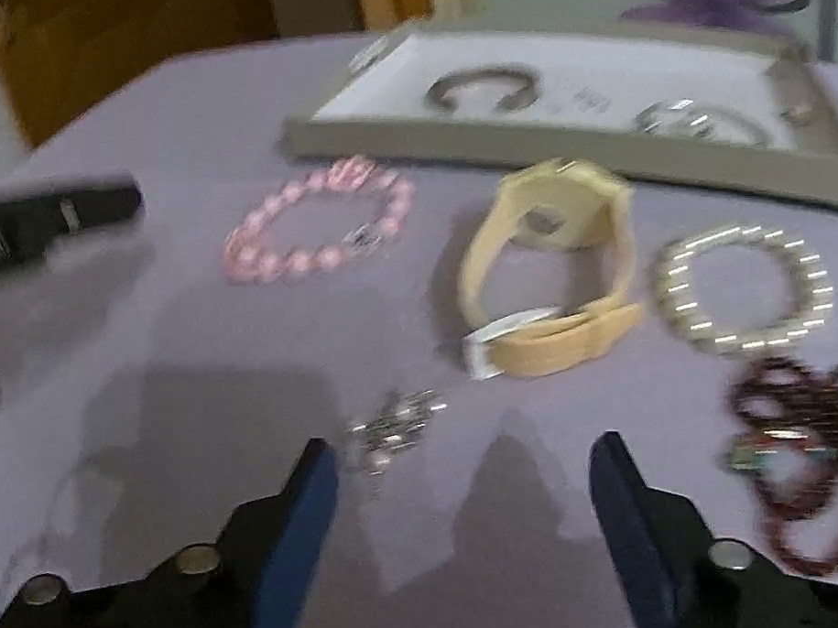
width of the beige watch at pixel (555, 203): 5.7 centimeters
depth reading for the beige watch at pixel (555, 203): 19.9 centimeters
